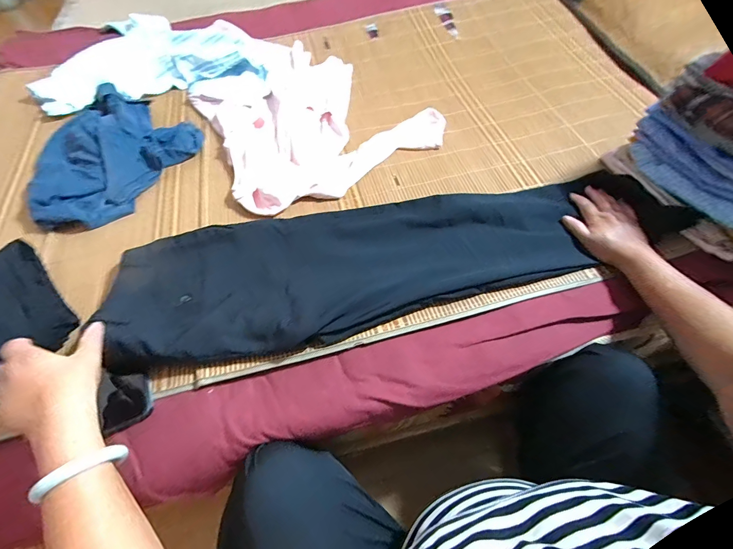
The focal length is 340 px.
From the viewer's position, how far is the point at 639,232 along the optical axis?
541 mm

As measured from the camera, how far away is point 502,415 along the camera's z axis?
59.7 centimetres

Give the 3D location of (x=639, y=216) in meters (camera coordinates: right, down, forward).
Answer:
(0.459, -0.098, 0.566)

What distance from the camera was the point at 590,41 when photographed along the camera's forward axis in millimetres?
852

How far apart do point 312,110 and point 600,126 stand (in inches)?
24.48

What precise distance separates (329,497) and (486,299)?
34.8cm

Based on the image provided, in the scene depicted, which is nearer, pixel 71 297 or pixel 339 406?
pixel 339 406

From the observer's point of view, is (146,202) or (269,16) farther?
(269,16)

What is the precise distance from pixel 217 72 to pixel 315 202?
524mm

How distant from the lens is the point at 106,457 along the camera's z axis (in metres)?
0.335

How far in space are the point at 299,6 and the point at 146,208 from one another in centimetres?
94.6

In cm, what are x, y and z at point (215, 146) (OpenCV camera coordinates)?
(-33.6, -28.4, 74.9)

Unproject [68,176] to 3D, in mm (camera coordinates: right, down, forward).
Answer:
(-588, -193, 664)

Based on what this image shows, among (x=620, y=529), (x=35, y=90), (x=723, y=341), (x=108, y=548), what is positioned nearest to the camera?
(x=620, y=529)

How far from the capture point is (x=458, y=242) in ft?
1.890

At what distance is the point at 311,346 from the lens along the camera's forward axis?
1.621 ft

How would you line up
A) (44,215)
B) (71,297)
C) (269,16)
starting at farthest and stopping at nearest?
(269,16)
(44,215)
(71,297)

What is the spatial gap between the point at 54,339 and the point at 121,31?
1.025 metres

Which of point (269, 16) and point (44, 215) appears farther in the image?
point (269, 16)

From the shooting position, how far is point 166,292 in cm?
52.5

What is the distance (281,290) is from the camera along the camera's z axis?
54.1cm

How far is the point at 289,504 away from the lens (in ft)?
1.352

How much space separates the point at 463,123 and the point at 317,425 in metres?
0.707
